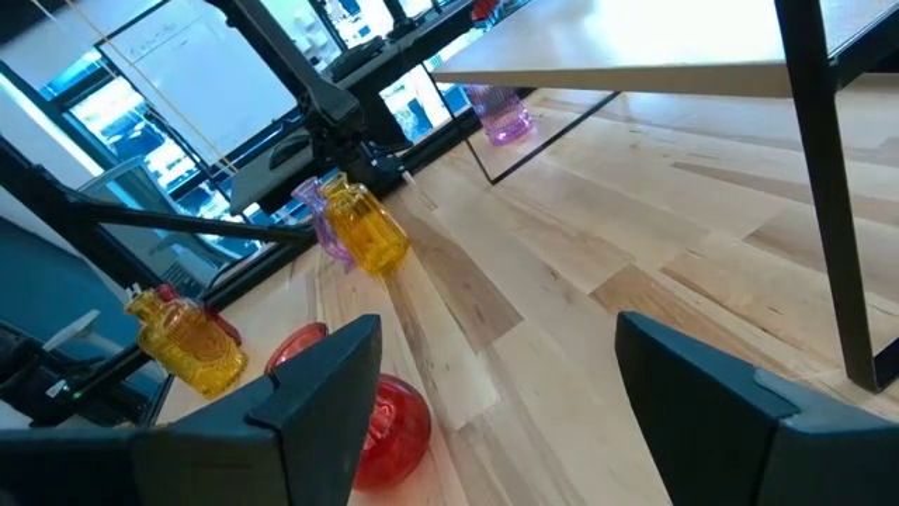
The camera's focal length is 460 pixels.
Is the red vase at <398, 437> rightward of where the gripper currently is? Nope
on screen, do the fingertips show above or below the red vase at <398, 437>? In the image, the fingertips are above the red vase at <398, 437>.
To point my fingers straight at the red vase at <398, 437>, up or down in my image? In the picture, down.
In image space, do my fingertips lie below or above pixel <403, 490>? In the photo, the fingertips are above pixel <403, 490>.
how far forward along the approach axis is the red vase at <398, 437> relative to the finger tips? Around 0.115 m to go.
